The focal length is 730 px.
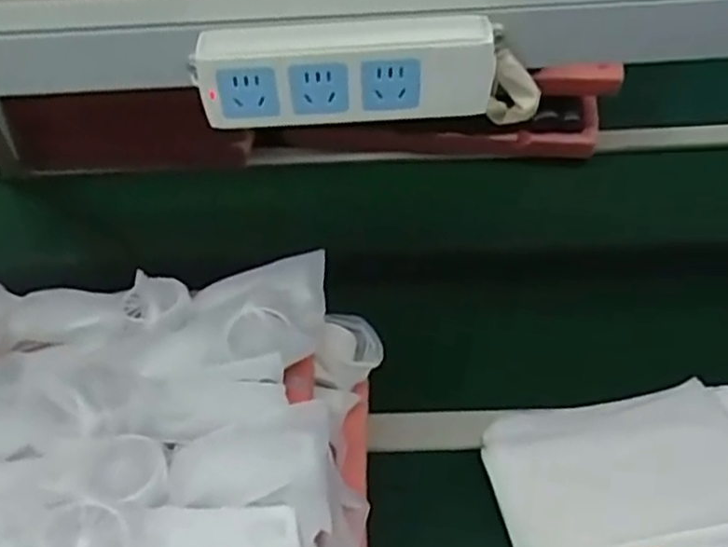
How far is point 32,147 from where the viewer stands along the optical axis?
992mm

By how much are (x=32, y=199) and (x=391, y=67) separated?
2.414 feet

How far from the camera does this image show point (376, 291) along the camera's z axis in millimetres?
835

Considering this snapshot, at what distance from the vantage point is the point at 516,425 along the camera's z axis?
723 mm

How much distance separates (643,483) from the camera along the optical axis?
0.670 m

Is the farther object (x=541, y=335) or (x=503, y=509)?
(x=541, y=335)

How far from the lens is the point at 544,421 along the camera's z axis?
73.0 cm

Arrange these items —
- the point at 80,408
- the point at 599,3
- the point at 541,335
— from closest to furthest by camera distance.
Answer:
the point at 599,3 → the point at 80,408 → the point at 541,335

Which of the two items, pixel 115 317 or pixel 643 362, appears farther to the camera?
pixel 643 362

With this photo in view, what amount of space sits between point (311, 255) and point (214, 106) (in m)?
0.209

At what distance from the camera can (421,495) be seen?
69.1cm

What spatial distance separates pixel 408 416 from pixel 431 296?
0.151 meters

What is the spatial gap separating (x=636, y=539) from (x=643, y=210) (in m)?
0.575

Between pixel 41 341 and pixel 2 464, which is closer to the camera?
pixel 2 464

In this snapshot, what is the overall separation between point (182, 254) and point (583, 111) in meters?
0.565

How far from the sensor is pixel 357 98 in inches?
16.91

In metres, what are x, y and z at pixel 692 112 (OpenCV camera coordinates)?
(0.456, -0.224, 1.048)

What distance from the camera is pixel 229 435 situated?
49.4 cm

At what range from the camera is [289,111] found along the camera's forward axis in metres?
0.439

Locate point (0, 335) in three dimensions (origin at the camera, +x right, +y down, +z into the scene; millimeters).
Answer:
(-298, 50, 585)

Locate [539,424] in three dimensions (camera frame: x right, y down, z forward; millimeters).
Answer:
(172, 149, 725)

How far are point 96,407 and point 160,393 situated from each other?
4.5 centimetres

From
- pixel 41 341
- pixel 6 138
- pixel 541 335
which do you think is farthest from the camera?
pixel 6 138
